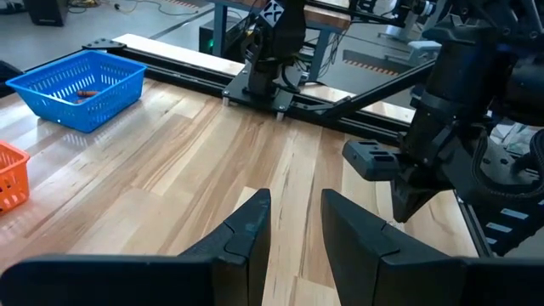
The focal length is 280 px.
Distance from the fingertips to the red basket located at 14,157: 12.9 inches.
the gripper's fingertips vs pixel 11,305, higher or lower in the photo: Higher.
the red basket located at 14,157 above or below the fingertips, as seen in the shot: Above.
